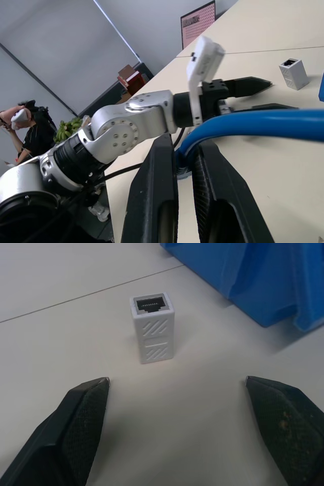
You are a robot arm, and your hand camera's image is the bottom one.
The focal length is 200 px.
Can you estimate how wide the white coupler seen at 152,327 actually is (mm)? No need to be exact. 19 mm
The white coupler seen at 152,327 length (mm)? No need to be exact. 36 mm
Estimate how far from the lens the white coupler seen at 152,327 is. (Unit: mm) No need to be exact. 97 mm
